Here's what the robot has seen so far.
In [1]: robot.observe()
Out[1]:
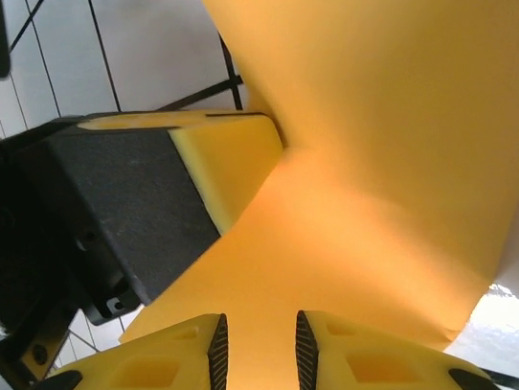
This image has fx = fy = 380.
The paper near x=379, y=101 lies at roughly 106 mm from the camera.
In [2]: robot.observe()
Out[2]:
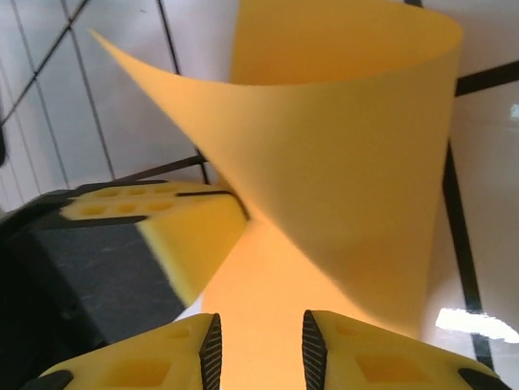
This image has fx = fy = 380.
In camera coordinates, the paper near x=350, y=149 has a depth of 97 mm.
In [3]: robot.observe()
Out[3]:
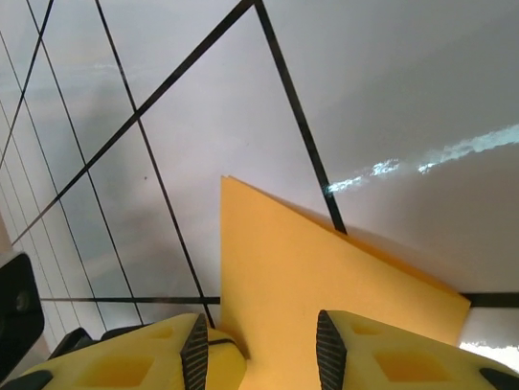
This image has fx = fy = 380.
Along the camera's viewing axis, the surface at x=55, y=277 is 445 mm out.
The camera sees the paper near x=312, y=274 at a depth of 130 mm.
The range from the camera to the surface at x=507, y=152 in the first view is 88 mm.
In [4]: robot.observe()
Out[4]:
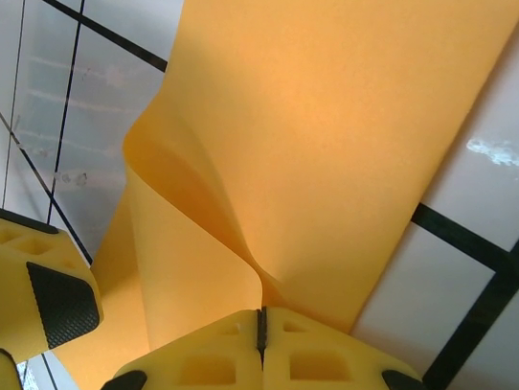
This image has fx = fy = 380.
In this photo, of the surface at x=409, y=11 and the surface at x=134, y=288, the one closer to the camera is the surface at x=409, y=11.
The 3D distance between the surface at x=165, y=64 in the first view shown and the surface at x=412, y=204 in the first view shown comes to 125 mm.
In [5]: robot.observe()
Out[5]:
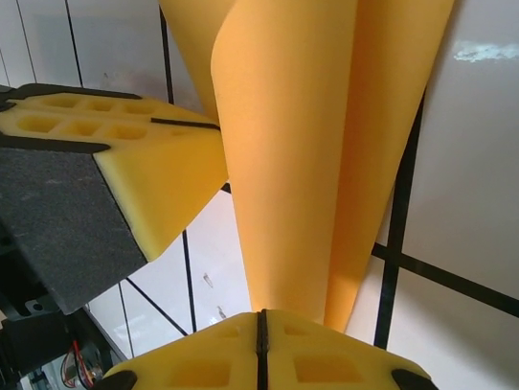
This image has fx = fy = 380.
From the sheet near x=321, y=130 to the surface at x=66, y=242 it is 75 mm.
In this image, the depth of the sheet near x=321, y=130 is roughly 72 mm.
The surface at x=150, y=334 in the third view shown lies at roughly 78 mm from the camera.
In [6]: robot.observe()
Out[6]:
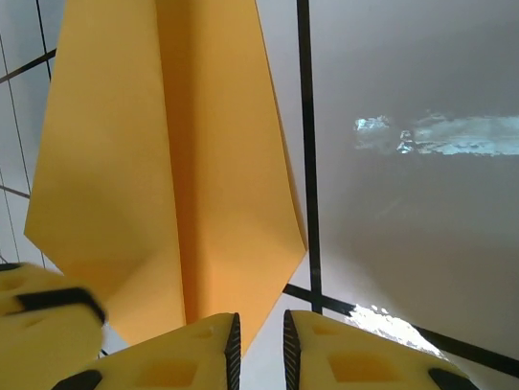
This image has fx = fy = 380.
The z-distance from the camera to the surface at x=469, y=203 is 78 mm.
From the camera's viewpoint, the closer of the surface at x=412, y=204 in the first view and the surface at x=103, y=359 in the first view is the surface at x=103, y=359 in the first view.
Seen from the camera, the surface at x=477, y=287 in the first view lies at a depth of 101 mm.
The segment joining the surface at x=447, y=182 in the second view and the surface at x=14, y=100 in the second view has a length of 408 mm.
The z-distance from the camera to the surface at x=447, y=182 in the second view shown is 92 mm.
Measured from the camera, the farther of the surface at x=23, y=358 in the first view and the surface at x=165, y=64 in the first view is the surface at x=165, y=64 in the first view.
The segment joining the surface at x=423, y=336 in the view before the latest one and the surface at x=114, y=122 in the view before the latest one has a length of 101 mm.
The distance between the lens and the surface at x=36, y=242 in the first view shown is 110 mm.
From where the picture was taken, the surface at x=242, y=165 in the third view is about 142 mm away.
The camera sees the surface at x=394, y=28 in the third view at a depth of 89 mm.
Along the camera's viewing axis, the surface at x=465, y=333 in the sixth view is 84 mm out.
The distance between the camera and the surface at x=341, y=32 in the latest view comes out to 90 mm.
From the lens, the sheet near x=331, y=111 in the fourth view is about 81 mm away.
